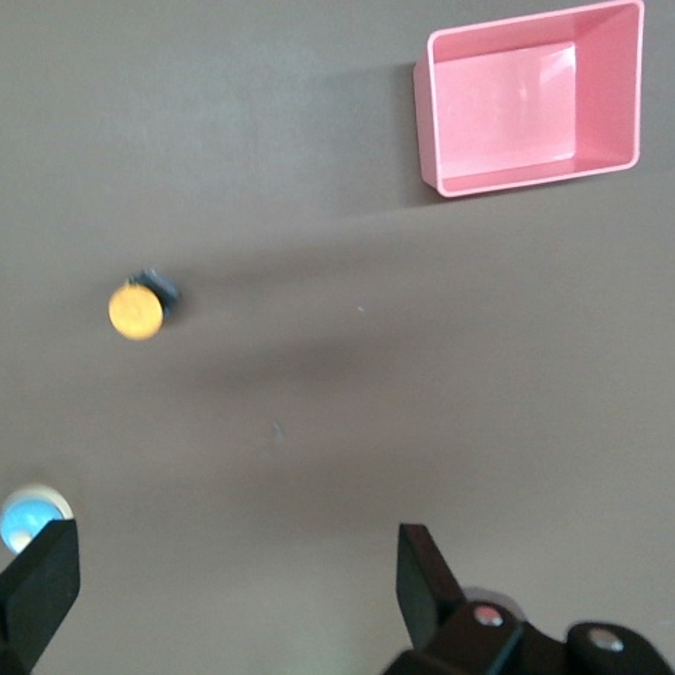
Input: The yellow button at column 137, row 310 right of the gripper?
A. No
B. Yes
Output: A
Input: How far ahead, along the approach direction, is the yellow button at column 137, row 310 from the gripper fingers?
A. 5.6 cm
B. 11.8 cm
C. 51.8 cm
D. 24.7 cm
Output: D
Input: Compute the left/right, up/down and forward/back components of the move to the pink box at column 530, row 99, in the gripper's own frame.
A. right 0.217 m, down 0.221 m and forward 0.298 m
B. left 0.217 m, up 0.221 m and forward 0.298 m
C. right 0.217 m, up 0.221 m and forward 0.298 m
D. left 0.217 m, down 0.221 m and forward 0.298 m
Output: C
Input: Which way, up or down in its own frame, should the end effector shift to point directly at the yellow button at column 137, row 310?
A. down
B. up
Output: B
